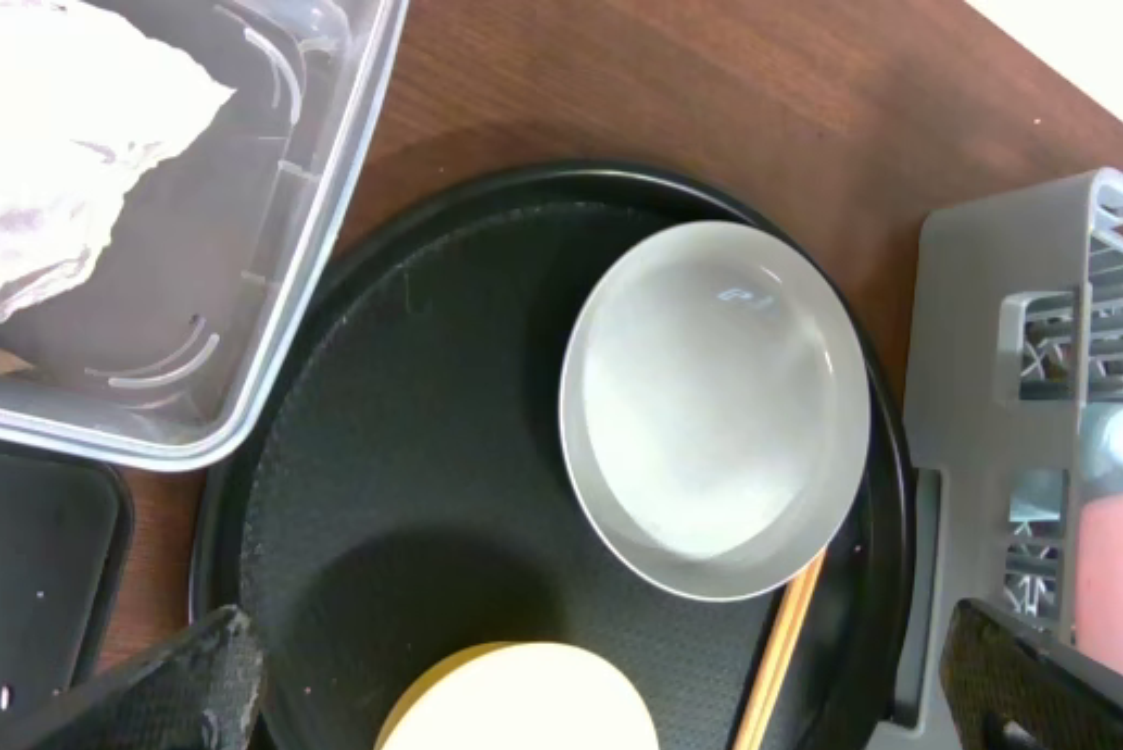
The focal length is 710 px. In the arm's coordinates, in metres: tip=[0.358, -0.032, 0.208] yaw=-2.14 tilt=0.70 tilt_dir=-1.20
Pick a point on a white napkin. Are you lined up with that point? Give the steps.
White napkin: pixel (42, 131)
Going straight down, the gripper lands at: (370, 515)
Gap right in the image ≈ -0.110 m
Gap up in the image ≈ 0.126 m
Image right, in the arm's axes = (cos(yaw), sin(yaw)) = (cos(-2.14), sin(-2.14)) = (-0.539, -0.842)
Image up, in the arm's axes = (-sin(yaw), cos(yaw)) = (0.842, -0.539)
Move = gap right × image right + gap up × image up = -0.110 × (-0.539, -0.842) + 0.126 × (0.842, -0.539) = (0.165, 0.025) m
Goal = tip + move = (0.358, -0.032) + (0.165, 0.025) = (0.523, -0.007) m
Distance to move = √(0.165² + 0.025²) = 0.167 m
Lined up (within 0.02 m)? 0.167 ≥ 0.02, so no
